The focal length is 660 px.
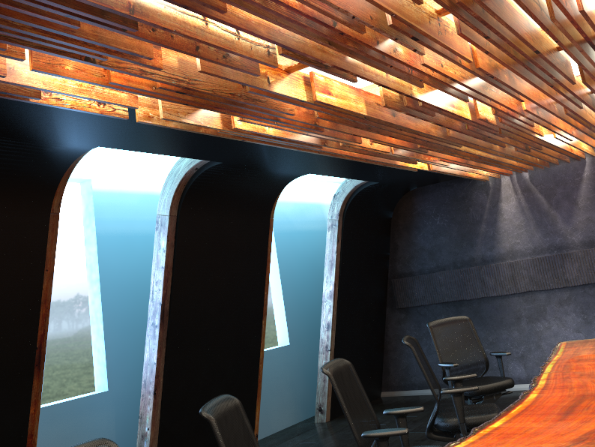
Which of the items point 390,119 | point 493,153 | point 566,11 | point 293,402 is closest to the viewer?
point 566,11

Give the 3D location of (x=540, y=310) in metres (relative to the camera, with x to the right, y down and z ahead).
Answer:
(3.36, 1.19, 9.35)

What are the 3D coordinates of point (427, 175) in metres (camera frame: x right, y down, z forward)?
(1.79, -0.67, 9.04)

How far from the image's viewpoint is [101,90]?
3.63m

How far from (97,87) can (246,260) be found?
4.13 m

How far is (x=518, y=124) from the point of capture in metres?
5.95

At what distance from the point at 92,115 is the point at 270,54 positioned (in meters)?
1.44

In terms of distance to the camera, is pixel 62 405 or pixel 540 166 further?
pixel 540 166

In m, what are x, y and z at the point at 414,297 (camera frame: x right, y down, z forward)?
(1.80, 1.12, 10.36)

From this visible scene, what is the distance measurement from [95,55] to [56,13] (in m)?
0.49

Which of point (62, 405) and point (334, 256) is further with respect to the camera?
point (334, 256)

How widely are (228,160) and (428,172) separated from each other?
3553 mm

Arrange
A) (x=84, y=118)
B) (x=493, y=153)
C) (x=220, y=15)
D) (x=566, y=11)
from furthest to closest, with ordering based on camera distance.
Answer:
(x=493, y=153), (x=84, y=118), (x=566, y=11), (x=220, y=15)

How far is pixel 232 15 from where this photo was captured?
2.87 meters

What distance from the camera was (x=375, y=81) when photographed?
4.03 metres

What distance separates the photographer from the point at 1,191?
4919mm

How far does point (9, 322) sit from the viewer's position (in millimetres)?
5145

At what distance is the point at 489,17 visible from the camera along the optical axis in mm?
3372

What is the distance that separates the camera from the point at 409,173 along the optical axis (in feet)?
28.3

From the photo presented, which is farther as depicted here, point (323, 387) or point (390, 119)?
point (323, 387)

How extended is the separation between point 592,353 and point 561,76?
2689 millimetres

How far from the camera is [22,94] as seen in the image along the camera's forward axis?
336 cm

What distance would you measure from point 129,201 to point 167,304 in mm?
1651
